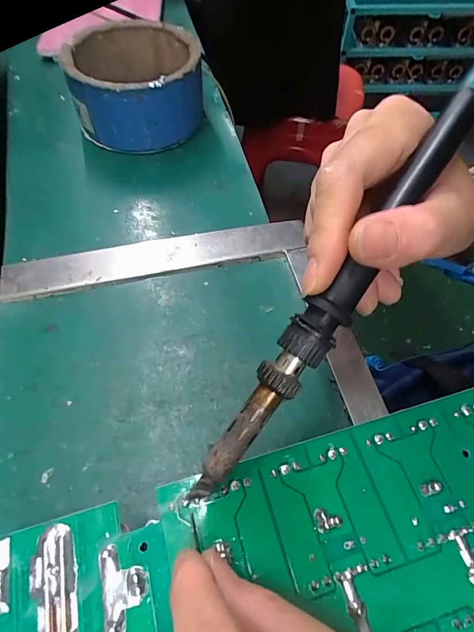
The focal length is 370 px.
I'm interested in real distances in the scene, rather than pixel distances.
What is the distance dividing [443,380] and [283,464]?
0.883ft

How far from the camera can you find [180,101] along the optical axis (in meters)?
0.331

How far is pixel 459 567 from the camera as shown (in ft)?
0.479

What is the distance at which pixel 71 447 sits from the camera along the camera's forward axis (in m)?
0.223

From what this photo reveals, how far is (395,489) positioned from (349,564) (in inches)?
1.43

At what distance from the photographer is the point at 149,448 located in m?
0.224

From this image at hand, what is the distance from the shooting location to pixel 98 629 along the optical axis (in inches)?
5.41

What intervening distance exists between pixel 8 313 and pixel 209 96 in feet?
0.992

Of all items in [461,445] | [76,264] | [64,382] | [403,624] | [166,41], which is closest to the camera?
[403,624]

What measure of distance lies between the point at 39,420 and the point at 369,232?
219 mm

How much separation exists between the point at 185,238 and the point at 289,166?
1259mm

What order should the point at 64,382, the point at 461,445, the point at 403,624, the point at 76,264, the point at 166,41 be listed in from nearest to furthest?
the point at 403,624 < the point at 461,445 < the point at 64,382 < the point at 76,264 < the point at 166,41

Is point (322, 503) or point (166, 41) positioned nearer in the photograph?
point (322, 503)

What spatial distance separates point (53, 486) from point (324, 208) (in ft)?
0.680

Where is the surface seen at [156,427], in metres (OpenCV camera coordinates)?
(-0.050, 0.069, 0.230)

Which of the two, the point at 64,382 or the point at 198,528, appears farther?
the point at 64,382

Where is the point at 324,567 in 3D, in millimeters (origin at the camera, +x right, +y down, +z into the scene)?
(35, 99, 147)

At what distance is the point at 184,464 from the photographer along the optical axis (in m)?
0.220

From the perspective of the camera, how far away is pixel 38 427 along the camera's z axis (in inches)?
9.05

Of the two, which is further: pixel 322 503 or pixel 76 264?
pixel 76 264

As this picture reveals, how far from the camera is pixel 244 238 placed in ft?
0.987

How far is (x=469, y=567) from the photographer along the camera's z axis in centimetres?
14.6

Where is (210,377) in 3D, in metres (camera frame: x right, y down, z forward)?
(-0.017, 0.041, 0.247)
